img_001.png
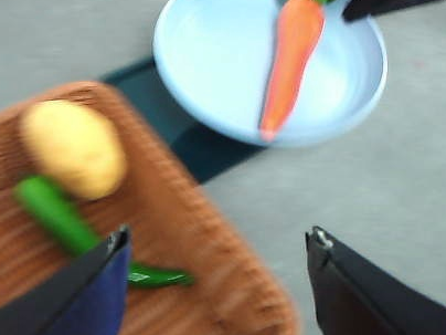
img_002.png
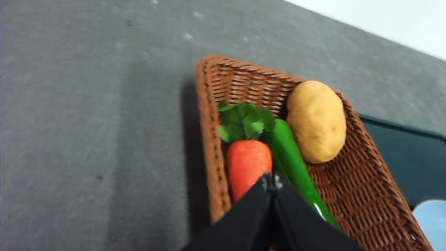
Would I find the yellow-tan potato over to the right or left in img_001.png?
left

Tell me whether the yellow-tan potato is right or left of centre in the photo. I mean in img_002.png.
right

